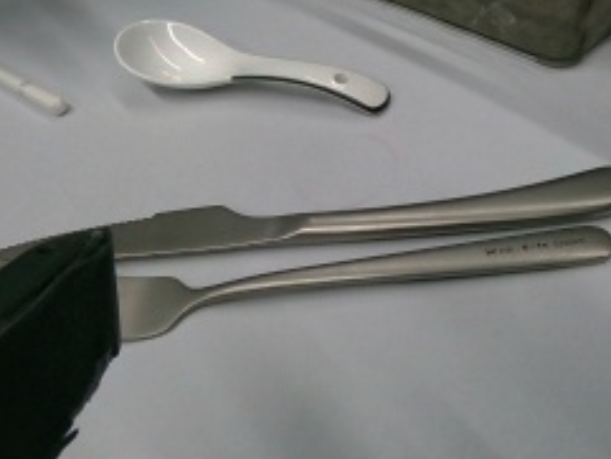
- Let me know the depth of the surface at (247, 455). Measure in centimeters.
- Around 14.4cm.
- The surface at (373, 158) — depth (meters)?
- Depth: 0.206m.
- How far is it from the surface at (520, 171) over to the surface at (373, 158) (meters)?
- About 0.053m apart.
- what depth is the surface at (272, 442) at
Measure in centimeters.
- Close to 14.5cm.
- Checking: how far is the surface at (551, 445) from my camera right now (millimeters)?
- It's about 130mm away.
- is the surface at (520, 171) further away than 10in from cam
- No.
